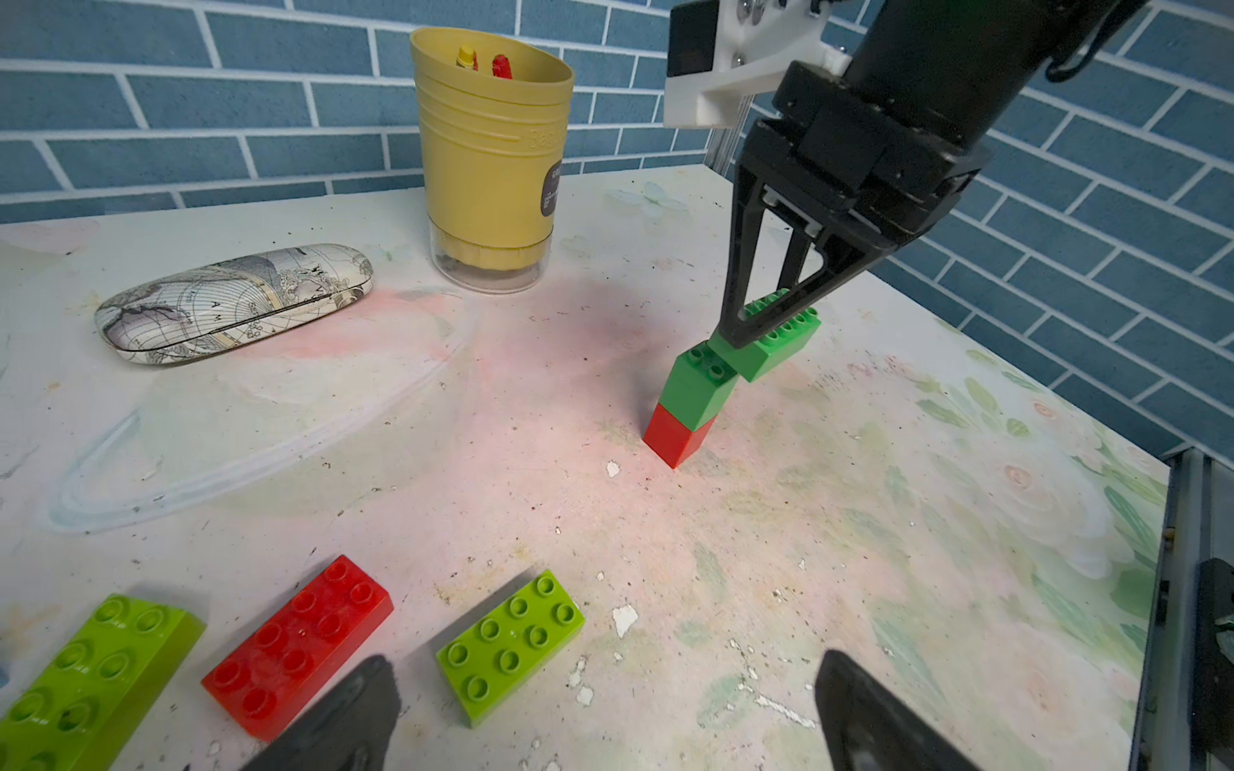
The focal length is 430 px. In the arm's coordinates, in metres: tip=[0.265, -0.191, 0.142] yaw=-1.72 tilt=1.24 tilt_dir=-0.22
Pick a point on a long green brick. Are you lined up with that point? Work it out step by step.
Long green brick: pixel (490, 660)
Going straight down, the gripper lands at: (537, 756)
Gap right in the image ≈ -0.027 m
Gap up in the image ≈ 0.030 m
Image right, in the arm's axes = (cos(yaw), sin(yaw)) = (cos(-1.72), sin(-1.72)) = (-0.149, -0.989)
Image up, in the arm's axes = (-sin(yaw), cos(yaw)) = (0.989, -0.149)
Move = gap right × image right + gap up × image up = -0.027 × (-0.149, -0.989) + 0.030 × (0.989, -0.149) = (0.034, 0.022) m
New position = tip + move = (0.265, -0.191) + (0.034, 0.022) = (0.299, -0.169) m
Length of the move = √(0.034² + 0.022²) = 0.040 m
Lined up (within 0.02 m)? 0.040 ≥ 0.02, so no
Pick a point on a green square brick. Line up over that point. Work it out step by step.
Green square brick: pixel (700, 383)
Going straight down, the gripper lands at: (537, 756)
Gap right in the image ≈ 0.072 m
Gap up in the image ≈ 0.161 m
Image right, in the arm's axes = (cos(yaw), sin(yaw)) = (cos(-1.72), sin(-1.72)) = (-0.149, -0.989)
Image up, in the arm's axes = (-sin(yaw), cos(yaw)) = (0.989, -0.149)
Move = gap right × image right + gap up × image up = 0.072 × (-0.149, -0.989) + 0.161 × (0.989, -0.149) = (0.149, -0.095) m
New position = tip + move = (0.265, -0.191) + (0.149, -0.095) = (0.414, -0.286) m
Length of the move = √(0.149² + (-0.095)²) = 0.177 m
Lined up before moving (within 0.02 m)? 0.177 ≥ 0.02, so no
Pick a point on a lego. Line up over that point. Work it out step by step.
Lego: pixel (263, 683)
Going straight down, the gripper lands at: (537, 756)
Gap right in the image ≈ -0.117 m
Gap up in the image ≈ 0.017 m
Image right, in the arm's axes = (cos(yaw), sin(yaw)) = (cos(-1.72), sin(-1.72)) = (-0.149, -0.989)
Image up, in the arm's axes = (-sin(yaw), cos(yaw)) = (0.989, -0.149)
Move = gap right × image right + gap up × image up = -0.117 × (-0.149, -0.989) + 0.017 × (0.989, -0.149) = (0.034, 0.113) m
New position = tip + move = (0.265, -0.191) + (0.034, 0.113) = (0.299, -0.078) m
Length of the move = √(0.034² + 0.113²) = 0.118 m
Lined up before moving (within 0.02 m)? 0.118 ≥ 0.02, so no
